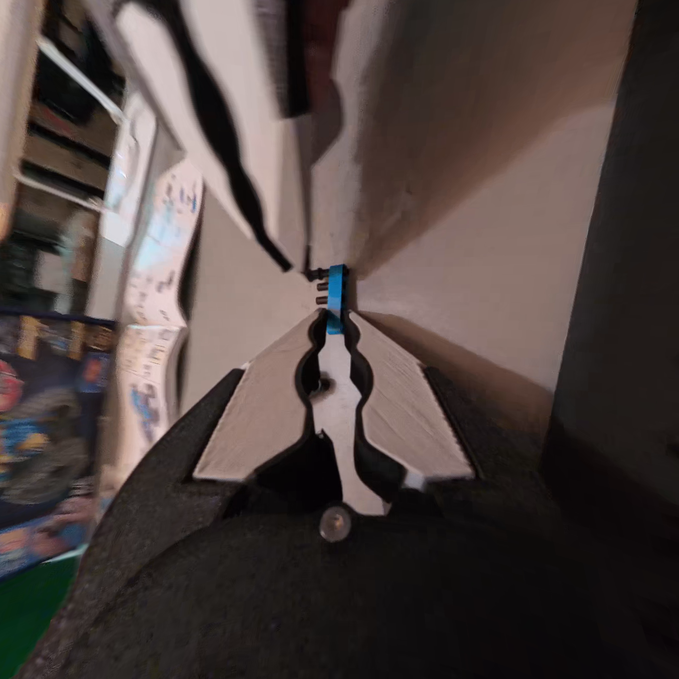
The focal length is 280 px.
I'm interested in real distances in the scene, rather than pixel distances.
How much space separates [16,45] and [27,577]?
610 millimetres

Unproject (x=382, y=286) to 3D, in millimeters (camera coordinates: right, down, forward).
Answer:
(22, -27, 146)

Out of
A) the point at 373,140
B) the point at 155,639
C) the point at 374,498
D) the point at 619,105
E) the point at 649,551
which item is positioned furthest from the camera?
the point at 373,140

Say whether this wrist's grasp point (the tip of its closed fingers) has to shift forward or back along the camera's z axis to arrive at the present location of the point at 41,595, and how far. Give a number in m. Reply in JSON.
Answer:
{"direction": "forward", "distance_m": 0.203}

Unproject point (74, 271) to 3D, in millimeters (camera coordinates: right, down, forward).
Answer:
(-2849, -733, 3067)

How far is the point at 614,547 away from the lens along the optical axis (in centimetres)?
7.3

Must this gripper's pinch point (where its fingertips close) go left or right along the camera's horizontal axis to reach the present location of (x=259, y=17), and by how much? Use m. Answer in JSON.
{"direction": "left", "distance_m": 0.021}

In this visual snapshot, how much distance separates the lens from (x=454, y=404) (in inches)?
3.21

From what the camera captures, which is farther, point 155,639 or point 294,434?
point 294,434

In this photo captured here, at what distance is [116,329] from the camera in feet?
1.318

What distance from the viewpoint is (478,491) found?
0.200 ft

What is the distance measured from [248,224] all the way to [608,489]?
0.503ft

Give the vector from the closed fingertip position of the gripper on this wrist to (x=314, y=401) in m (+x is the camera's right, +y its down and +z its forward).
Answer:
(-0.014, 0.051, 0.014)

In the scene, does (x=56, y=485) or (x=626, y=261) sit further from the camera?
(x=56, y=485)

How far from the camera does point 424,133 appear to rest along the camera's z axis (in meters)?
0.140

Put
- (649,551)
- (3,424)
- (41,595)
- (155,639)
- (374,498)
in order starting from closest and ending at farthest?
(155,639) < (649,551) < (374,498) < (3,424) < (41,595)

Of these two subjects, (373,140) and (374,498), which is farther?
(373,140)

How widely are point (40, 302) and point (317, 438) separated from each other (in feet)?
14.613

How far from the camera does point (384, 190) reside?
0.497ft

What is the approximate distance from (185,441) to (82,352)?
0.427 m

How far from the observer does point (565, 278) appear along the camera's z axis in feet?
0.330

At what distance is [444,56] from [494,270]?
0.370 ft

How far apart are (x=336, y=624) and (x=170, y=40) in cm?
15.7

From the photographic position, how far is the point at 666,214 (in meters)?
0.075

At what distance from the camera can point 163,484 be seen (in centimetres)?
6.1

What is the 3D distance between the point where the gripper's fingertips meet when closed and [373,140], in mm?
99

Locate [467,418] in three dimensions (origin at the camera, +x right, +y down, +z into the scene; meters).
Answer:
(0.035, 0.021, 0.077)
